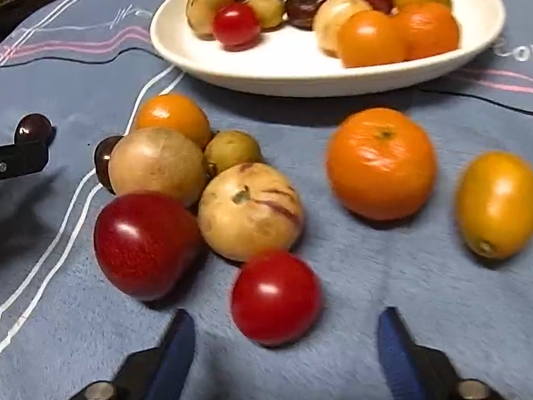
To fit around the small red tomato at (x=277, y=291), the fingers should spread 2.9 centimetres.
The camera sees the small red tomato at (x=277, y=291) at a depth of 11.9 centimetres.
